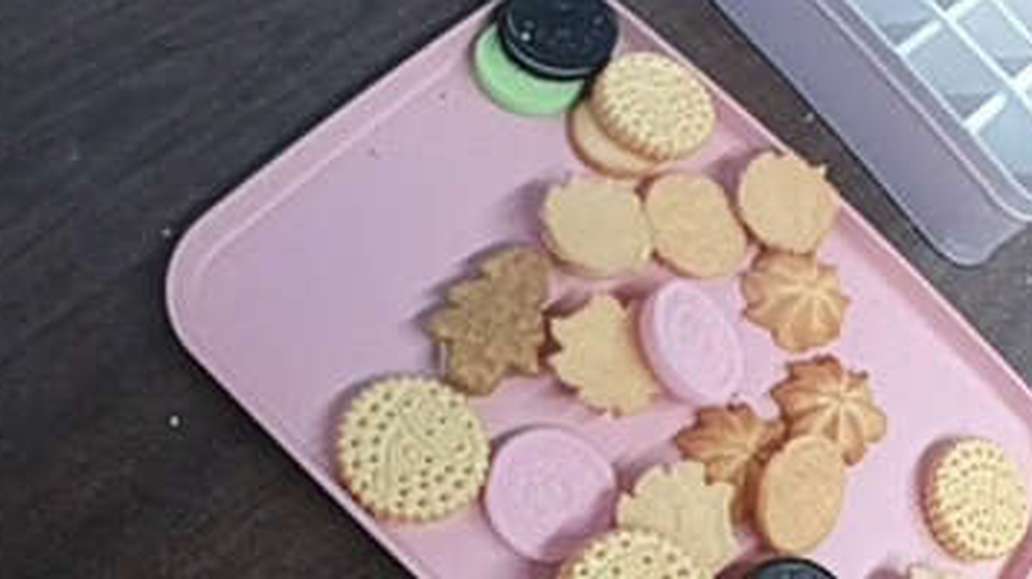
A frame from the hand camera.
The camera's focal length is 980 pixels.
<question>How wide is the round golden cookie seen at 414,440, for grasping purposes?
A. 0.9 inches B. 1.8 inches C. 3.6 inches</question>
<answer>B.</answer>
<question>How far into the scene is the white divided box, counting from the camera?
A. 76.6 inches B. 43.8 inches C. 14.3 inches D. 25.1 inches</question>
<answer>C.</answer>
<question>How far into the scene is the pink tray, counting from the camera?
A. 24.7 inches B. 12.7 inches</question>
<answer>B.</answer>
